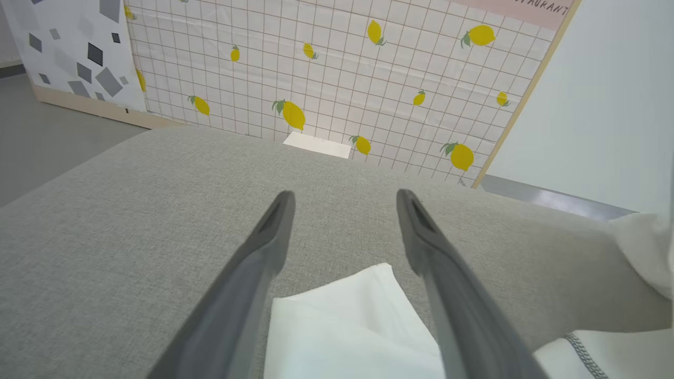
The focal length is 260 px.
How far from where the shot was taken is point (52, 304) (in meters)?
0.16

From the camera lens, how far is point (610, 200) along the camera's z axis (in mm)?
1003

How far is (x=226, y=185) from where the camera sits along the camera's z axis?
289 mm

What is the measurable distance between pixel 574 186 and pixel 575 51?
523 mm

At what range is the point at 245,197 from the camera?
27.6 centimetres

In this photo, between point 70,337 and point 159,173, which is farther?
point 159,173

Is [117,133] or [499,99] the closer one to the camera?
[499,99]

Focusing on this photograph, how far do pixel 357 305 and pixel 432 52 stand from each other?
2.364 ft

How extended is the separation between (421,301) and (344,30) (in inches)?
28.32

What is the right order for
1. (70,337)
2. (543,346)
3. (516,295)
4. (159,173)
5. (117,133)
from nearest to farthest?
(70,337) → (543,346) → (516,295) → (159,173) → (117,133)

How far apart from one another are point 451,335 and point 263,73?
2.867ft

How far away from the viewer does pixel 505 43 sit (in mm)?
663

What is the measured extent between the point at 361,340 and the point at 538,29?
33.02 inches

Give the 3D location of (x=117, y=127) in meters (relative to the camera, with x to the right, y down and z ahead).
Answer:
(-0.837, -0.202, 0.980)

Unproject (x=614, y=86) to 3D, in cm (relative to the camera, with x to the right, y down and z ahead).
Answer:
(91.5, -30.5, 79.9)

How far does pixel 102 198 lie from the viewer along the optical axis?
0.812ft

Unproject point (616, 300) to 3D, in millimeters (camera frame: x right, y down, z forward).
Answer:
(284, 122, 242)

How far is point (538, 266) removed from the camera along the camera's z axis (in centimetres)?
26.4

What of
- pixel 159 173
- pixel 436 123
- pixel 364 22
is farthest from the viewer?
pixel 436 123

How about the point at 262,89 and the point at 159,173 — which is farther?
the point at 262,89

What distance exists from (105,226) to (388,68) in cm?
72.9

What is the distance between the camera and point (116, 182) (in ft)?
0.89

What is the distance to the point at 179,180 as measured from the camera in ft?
0.94
